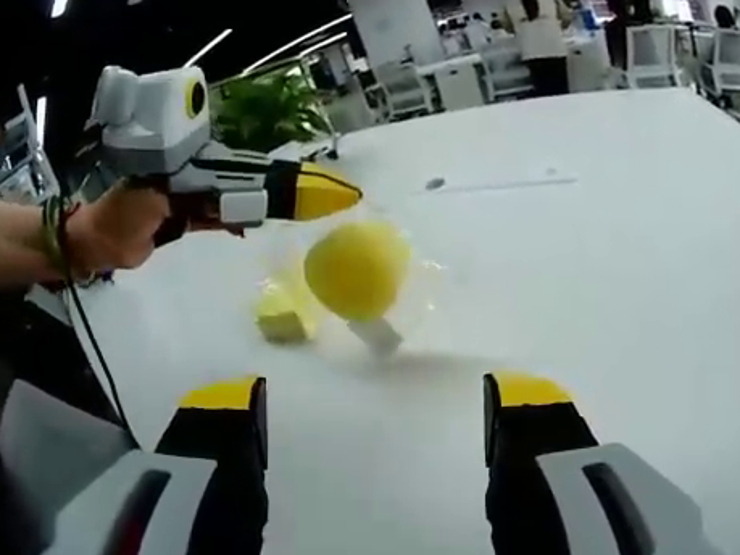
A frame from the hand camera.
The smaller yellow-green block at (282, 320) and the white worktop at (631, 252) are 38.7 cm apart.
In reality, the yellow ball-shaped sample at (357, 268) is 8.4 cm wide.
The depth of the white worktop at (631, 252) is 28.8 cm.
